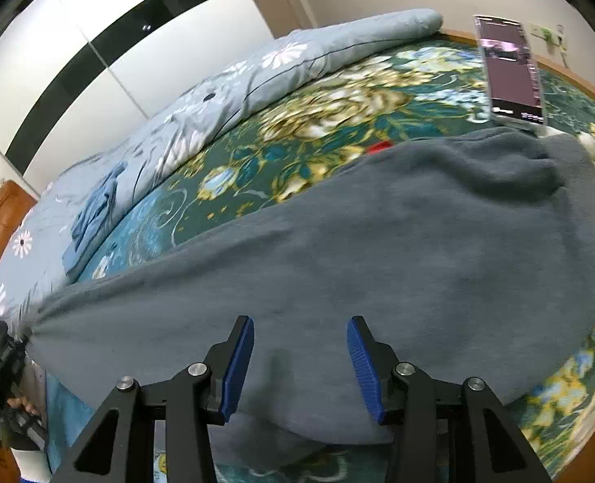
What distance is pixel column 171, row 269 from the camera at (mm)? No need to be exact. 213
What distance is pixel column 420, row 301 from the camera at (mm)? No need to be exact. 115
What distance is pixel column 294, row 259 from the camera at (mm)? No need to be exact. 164
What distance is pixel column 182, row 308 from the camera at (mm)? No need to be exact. 191
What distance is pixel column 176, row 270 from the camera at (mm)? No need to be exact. 211
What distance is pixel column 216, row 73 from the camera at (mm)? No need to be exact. 948
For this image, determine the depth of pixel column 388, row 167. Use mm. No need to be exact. 152
